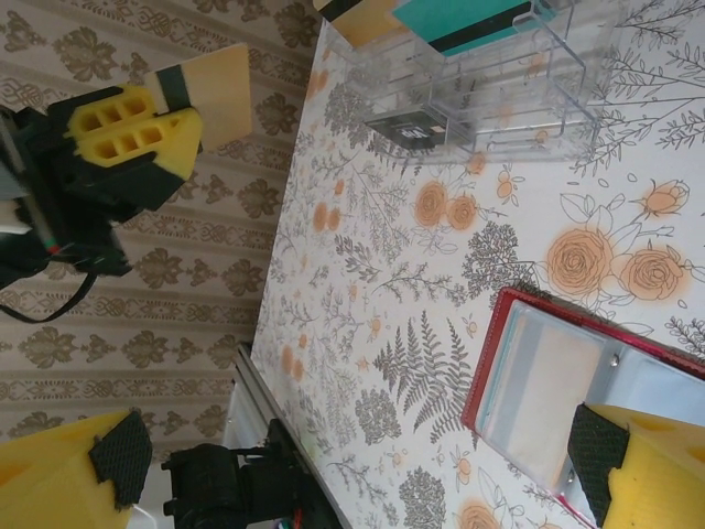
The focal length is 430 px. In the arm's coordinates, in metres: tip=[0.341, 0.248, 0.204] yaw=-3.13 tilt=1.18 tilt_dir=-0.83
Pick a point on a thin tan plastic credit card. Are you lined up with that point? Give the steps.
Thin tan plastic credit card: at (215, 83)
Spot straight below the gripper: right of the picture
Error right in the picture ≈ -0.122 m
Error up in the picture ≈ 0.177 m
Picture right, in the arm's axes = (cos(yaw), sin(yaw)) = (cos(-3.13), sin(-3.13)) = (-1.000, -0.012)
Picture up, in the arm's axes = (-sin(yaw), cos(yaw)) = (0.012, -1.000)
Move = error right · picture right + error up · picture up = -0.122 · (-1.000, -0.012) + 0.177 · (0.012, -1.000) = (0.124, -0.176) m
New position = tip + move = (0.341, 0.248) + (0.124, -0.176) = (0.465, 0.072) m
Distance to move = √(0.124² + (-0.176)²) = 0.215 m
Lined up (within 0.02 m)? 0.215 ≥ 0.02, so no
